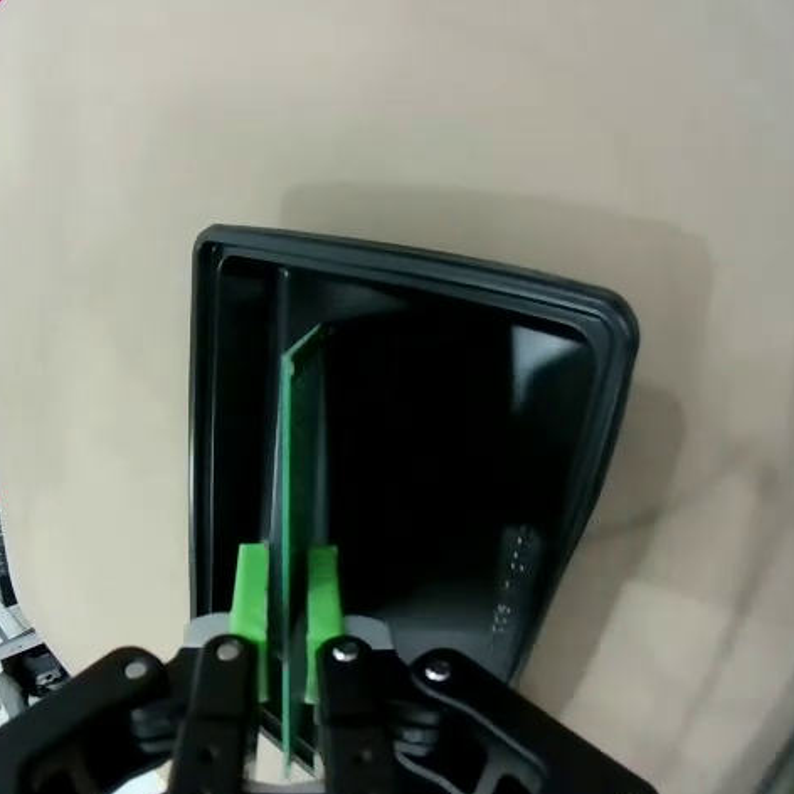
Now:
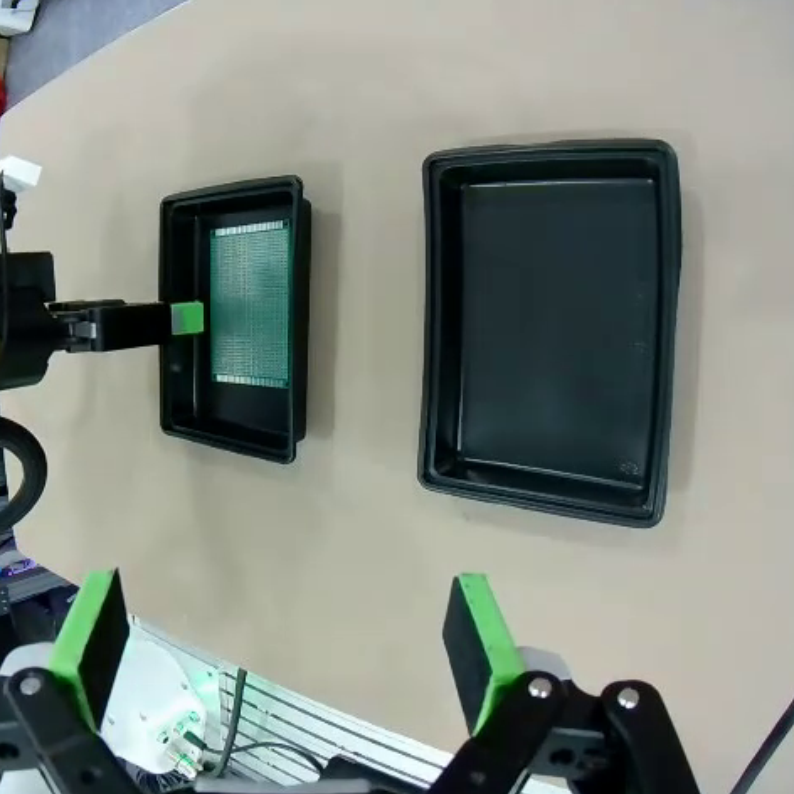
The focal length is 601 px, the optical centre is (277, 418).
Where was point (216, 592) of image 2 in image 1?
out of view
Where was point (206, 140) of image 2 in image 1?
[314, 87]
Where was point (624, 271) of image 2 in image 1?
out of view
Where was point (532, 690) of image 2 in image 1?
on the gripper
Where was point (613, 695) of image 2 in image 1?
on the gripper
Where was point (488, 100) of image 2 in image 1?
out of view
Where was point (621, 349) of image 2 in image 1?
out of view
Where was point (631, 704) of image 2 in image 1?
on the gripper
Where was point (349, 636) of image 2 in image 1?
out of view
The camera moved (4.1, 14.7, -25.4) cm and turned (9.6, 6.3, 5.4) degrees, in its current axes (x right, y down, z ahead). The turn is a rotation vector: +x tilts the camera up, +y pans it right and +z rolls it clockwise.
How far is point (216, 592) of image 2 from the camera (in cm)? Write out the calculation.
Match in image 1: out of view, so can't triangulate
Depth by eye ~ 51.1 cm
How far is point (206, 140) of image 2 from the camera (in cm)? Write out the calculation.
Match in image 1: (314, 87)
Lens distortion: too large to triangulate
Depth by eye ~ 44.9 cm
